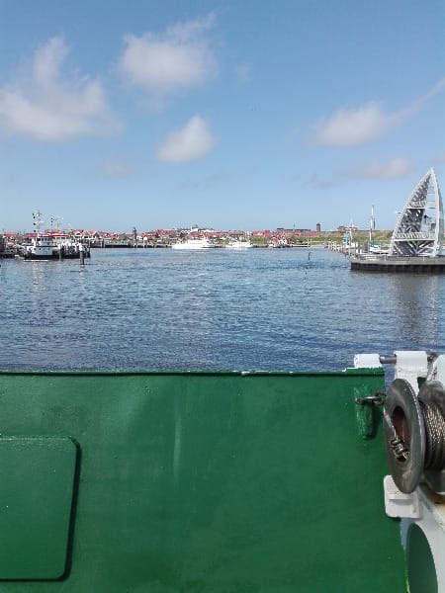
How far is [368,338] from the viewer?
98.2 ft

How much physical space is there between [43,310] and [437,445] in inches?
1643

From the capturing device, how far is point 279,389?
11.6 feet

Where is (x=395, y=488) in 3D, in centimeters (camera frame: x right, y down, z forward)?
(106, 119, 332)

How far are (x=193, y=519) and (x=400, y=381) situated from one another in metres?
1.53

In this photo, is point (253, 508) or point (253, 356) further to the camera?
point (253, 356)

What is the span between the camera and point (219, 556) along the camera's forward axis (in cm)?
334

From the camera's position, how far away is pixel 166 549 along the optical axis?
3334 millimetres

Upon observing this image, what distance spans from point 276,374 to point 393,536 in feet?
4.08

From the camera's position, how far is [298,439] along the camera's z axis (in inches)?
137

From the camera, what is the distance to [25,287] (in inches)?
2480

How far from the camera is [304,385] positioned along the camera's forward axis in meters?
3.53

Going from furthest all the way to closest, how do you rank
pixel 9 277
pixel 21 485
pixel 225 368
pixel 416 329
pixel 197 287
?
1. pixel 9 277
2. pixel 197 287
3. pixel 416 329
4. pixel 225 368
5. pixel 21 485

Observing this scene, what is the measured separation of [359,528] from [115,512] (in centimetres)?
154

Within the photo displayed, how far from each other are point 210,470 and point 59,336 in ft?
91.7

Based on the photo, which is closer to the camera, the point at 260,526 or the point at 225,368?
the point at 260,526

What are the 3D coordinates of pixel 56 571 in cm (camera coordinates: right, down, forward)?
(-100, 166, 326)

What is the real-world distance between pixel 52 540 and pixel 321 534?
65.3 inches

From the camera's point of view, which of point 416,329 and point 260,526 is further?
point 416,329

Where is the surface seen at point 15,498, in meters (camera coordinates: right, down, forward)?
(-1.26, 1.23, 3.29)

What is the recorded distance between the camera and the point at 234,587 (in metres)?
3.31

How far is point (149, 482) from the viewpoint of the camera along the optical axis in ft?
11.2

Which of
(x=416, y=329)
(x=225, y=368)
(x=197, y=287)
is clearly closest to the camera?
(x=225, y=368)
